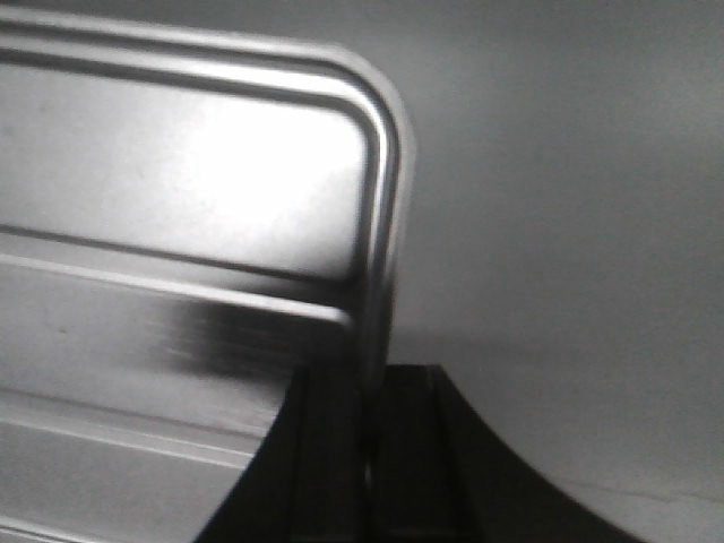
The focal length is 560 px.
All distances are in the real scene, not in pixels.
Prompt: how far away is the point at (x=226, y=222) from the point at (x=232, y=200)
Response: 0.5 centimeters

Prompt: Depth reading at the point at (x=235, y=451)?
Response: 14.1 centimeters

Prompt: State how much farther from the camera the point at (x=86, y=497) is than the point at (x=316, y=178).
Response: 3.1 centimeters

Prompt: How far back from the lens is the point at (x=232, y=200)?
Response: 12.6 centimeters

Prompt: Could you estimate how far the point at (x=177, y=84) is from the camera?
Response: 12.0 centimeters

